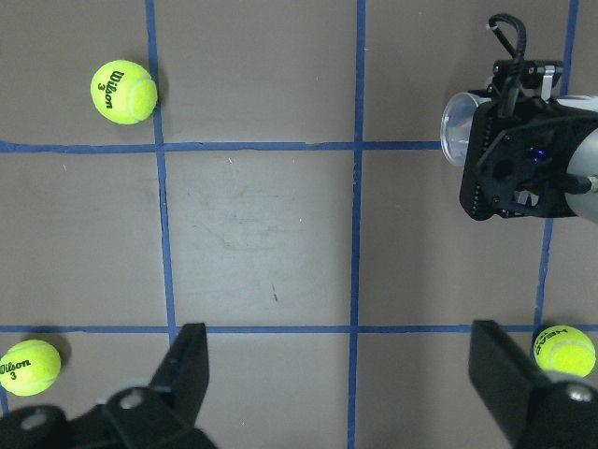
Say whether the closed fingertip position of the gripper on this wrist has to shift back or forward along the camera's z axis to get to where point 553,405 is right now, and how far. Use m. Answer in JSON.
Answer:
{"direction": "back", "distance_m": 0.064}

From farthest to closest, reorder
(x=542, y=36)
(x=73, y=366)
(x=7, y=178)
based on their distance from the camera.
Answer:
(x=73, y=366) → (x=7, y=178) → (x=542, y=36)

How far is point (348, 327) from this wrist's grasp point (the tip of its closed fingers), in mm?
426

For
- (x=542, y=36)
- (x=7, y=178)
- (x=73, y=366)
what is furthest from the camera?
(x=73, y=366)

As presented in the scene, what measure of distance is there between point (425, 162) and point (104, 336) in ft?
1.54

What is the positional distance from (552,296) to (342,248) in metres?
0.28

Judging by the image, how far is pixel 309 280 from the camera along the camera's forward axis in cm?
55.8

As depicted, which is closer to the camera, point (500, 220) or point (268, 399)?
point (500, 220)

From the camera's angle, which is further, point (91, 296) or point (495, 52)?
point (91, 296)

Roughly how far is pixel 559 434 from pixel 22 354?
610 millimetres

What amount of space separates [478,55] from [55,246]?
0.56 m

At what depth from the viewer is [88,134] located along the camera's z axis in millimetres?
521

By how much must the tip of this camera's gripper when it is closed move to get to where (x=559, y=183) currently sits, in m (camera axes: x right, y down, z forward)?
(0.164, -0.066, 0.143)

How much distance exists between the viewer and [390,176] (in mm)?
531

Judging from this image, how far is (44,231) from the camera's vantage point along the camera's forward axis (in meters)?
0.55

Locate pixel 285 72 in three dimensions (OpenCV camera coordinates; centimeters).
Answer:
(-2.4, -17.5, 50.6)

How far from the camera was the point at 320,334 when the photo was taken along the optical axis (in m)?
0.57

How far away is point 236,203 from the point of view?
1.766 ft

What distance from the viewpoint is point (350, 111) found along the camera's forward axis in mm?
515

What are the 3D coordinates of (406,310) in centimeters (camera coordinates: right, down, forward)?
(13.0, 11.2, 56.5)

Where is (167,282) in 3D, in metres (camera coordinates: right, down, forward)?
(-0.178, 0.076, 0.560)

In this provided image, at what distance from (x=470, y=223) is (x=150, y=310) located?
42.1 cm

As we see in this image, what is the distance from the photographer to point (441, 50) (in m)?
0.50

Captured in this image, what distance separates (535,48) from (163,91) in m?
0.43

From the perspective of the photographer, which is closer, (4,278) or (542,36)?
(542,36)

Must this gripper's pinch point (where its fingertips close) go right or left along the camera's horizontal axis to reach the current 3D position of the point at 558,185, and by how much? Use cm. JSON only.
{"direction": "right", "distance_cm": 16.4}

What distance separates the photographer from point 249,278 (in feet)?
1.83
